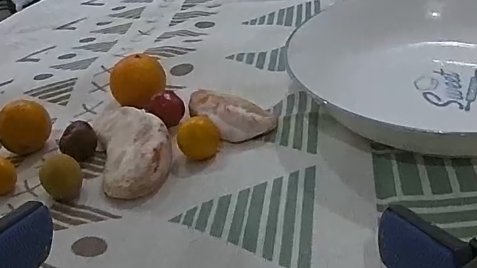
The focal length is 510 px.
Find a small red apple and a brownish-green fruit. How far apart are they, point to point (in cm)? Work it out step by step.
Small red apple: at (165, 103), depth: about 33.3 cm
Brownish-green fruit: at (59, 175), depth: about 27.8 cm
Difference in the image plane: about 6.8 cm
Depth difference = 33.3 - 27.8 = 5.5 cm
Distance = sqrt(difference in the image plane^2 + depth difference^2) = sqrt(6.8^2 + 5.5^2) = 8.7 cm
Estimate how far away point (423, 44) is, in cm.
35.7
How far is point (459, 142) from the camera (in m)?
0.217
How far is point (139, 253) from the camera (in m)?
0.234
